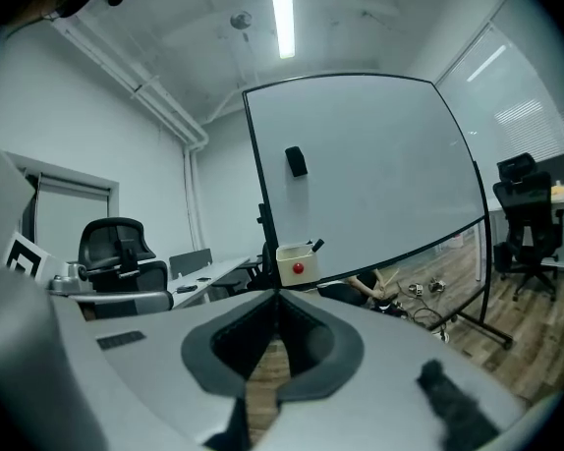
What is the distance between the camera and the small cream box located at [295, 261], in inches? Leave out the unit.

16.4

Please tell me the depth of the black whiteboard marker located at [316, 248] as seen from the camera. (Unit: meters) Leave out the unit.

0.408

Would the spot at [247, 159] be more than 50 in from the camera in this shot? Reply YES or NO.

YES.

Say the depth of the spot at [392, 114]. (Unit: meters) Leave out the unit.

0.483

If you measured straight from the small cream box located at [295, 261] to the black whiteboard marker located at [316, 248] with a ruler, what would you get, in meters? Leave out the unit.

0.072

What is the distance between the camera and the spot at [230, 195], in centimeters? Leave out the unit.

235.7

